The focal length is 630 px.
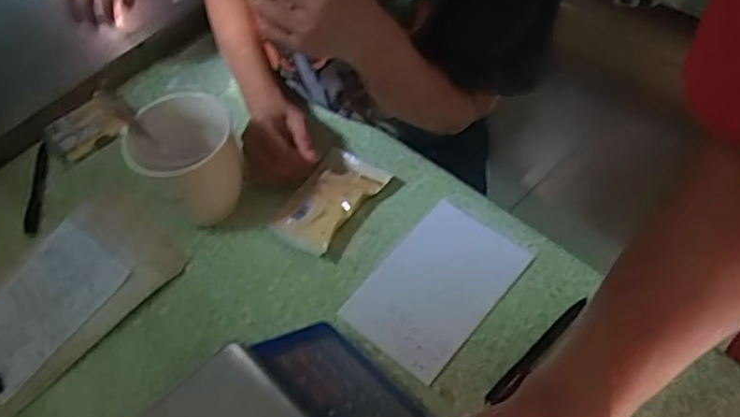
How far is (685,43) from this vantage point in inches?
59.37

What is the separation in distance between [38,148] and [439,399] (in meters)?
0.516

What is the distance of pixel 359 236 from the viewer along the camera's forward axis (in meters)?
0.630

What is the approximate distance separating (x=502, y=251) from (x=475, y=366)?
11.9 cm

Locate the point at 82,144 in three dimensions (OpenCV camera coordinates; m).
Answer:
(-0.332, -0.074, 0.704)

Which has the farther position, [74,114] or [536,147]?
[536,147]

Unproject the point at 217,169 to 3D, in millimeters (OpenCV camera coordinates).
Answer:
(-146, -37, 590)

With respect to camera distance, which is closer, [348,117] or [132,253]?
[132,253]

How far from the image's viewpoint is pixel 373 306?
1.911 feet

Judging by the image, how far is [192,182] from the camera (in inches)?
23.14

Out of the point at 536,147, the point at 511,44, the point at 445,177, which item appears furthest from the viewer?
the point at 536,147

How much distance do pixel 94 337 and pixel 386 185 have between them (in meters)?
0.321

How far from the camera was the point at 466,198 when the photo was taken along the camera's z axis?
2.136 ft

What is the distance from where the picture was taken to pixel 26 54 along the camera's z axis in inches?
33.88

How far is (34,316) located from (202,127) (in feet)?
0.805

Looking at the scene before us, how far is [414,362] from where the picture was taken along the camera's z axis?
55.3 centimetres

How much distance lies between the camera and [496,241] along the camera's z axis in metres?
0.619

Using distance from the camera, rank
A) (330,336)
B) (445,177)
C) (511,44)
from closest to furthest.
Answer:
1. (330,336)
2. (511,44)
3. (445,177)

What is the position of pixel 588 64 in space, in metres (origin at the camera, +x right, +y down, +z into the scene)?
(0.501, -0.333, 1.475)

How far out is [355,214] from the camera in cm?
64.5

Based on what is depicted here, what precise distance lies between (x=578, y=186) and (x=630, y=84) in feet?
0.863

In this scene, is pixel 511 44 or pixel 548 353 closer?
pixel 548 353

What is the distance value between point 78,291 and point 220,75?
32.5 cm
